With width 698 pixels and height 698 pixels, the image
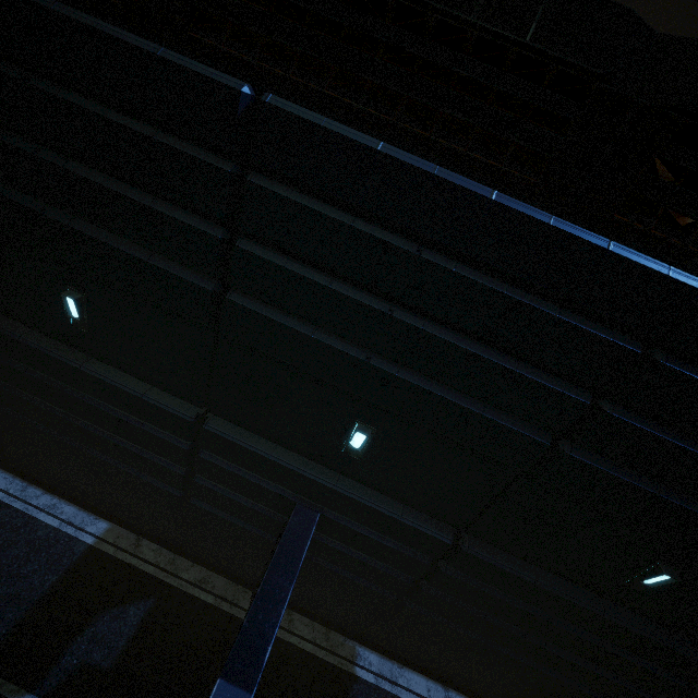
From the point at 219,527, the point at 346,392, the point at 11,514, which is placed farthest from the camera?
the point at 11,514

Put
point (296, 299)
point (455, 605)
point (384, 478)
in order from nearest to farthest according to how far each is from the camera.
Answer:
point (296, 299)
point (384, 478)
point (455, 605)

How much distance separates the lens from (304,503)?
7.80 m

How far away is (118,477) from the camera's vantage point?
30.0ft

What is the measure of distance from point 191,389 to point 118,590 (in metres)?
6.67

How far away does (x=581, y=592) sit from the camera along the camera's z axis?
23.7ft

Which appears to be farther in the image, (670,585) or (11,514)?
(11,514)

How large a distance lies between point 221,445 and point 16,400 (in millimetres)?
5676

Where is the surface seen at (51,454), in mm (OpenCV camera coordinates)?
(-8403, 2976, 9867)

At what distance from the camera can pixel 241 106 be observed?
4395mm

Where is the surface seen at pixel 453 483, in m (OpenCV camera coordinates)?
(2.00, 2.59, 6.70)

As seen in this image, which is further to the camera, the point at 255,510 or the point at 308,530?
the point at 255,510

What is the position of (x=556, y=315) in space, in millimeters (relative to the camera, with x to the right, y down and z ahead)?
(2744, -439, 4609)

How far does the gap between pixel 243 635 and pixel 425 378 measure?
5.04 m

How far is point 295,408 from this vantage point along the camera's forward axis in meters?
6.80

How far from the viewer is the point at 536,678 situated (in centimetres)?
873

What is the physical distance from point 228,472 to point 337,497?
257 centimetres

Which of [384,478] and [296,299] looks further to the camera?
[384,478]

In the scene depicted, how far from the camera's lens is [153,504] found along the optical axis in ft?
32.1

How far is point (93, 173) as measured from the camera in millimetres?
5383

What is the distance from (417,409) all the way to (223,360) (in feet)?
12.3

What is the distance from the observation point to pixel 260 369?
258 inches

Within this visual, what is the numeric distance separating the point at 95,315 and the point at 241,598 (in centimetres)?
876
